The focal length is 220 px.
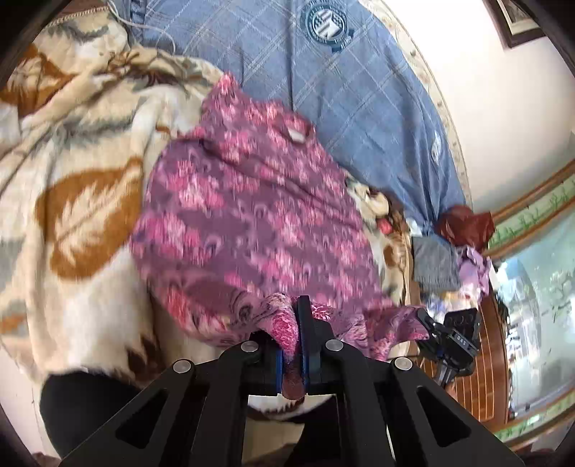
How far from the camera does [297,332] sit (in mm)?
88

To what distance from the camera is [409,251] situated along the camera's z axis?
2.627 feet

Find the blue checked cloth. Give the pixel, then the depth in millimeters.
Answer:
(345, 93), 505 millimeters

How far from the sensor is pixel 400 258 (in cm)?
74.6

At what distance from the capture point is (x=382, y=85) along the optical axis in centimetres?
51.0

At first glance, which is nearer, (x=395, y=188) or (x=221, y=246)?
(x=221, y=246)

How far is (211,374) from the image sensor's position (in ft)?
0.220

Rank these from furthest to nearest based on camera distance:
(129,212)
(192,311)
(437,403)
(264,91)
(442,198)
(442,198)
(264,91)
(129,212)
(192,311)
(437,403)

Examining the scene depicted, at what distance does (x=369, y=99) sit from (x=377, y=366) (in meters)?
0.693

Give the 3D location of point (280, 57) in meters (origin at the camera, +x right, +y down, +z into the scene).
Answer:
(-0.019, -0.436, 0.394)

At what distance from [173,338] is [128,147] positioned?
8.41 inches

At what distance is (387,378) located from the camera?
63 mm

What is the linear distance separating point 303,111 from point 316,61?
14.6cm

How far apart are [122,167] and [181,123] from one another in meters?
0.134

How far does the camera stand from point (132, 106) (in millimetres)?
211

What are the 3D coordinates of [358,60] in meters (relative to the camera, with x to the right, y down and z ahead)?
(0.197, -0.507, 0.446)

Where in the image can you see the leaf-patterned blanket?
[83, 201]

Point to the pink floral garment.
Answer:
(252, 216)

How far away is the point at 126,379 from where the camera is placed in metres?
0.121

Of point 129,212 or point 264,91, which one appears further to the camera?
point 264,91
